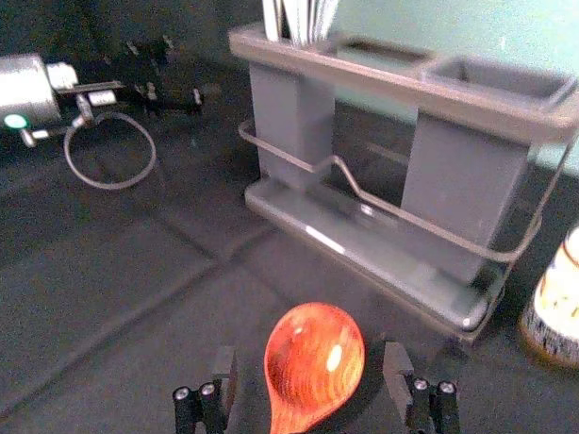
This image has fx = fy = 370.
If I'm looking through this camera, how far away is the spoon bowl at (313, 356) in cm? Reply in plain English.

Somewhere near 23.0 cm.

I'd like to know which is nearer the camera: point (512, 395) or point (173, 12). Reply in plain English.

Point (512, 395) is closer to the camera.

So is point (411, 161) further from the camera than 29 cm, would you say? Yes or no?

no

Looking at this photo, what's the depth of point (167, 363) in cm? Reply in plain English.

25.6 cm, roughly.

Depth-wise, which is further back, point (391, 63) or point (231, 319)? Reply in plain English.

Point (231, 319) sits farther back.

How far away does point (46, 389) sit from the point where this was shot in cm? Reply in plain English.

Its depth is about 24.7 cm.

